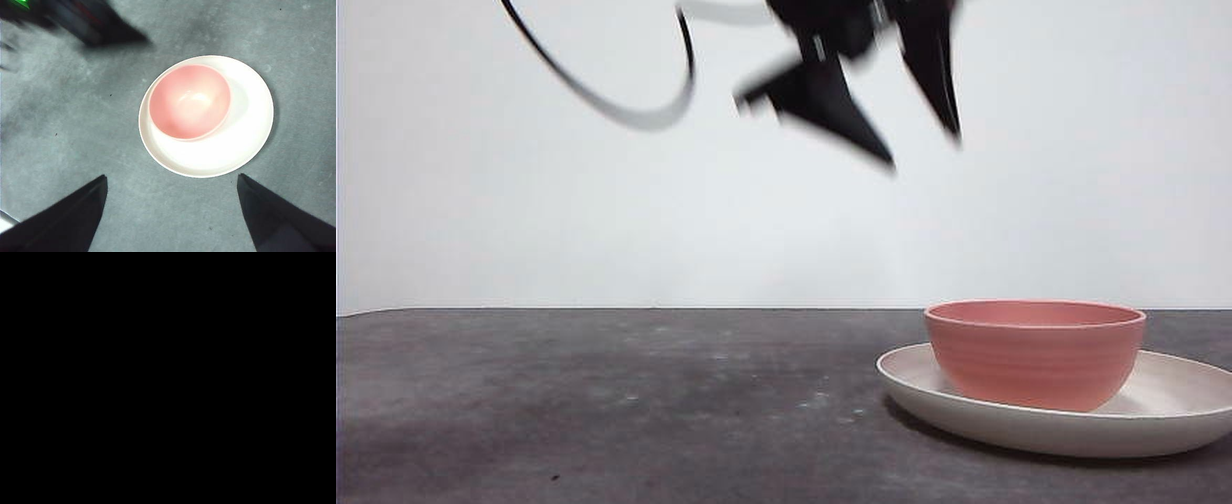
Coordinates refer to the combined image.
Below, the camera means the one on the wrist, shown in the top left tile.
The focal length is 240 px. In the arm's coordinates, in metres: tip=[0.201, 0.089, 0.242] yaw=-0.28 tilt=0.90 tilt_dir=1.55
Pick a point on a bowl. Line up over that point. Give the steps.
Bowl: pixel (189, 102)
Going straight down, the gripper lands at: (222, 223)
Gap right in the image ≈ -0.038 m
Gap up in the image ≈ 0.189 m
Image right, in the arm's axes = (cos(yaw), sin(yaw)) = (cos(-0.28), sin(-0.28)) = (0.961, -0.276)
Image up, in the arm's axes = (-sin(yaw), cos(yaw)) = (0.276, 0.961)
Move = gap right × image right + gap up × image up = -0.038 × (0.961, -0.276) + 0.189 × (0.276, 0.961) = (0.016, 0.192) m
Target = tip + move = (0.201, 0.089) + (0.016, 0.192) = (0.217, 0.281) m
Distance to move = √(0.016² + 0.192²) = 0.193 m
Already lined up (within 0.02 m)? 0.193 ≥ 0.02, so no
